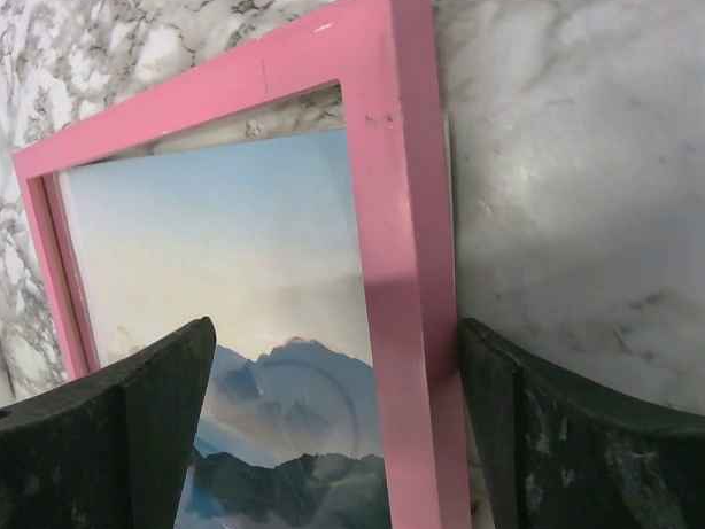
The distance from the camera to the point at [242, 298] comes out to 214 mm.
The vector from the point at [502, 98] to the point at [186, 437] has a length of 131 mm.
Seen from the camera, the point at [109, 508] lies at a depth of 86 mm.
The front-to-back separation from the point at [269, 412] back to the point at [69, 147] is 41 mm.
In terms of distance to the camera, between the point at [502, 98] and the point at [215, 176] the larger belongs to the point at [215, 176].
The real-world distance between the point at [69, 147] and the point at [269, 412] is approximately 195 mm.
The distance from the camera to the point at [186, 437] comes out to 125 mm.
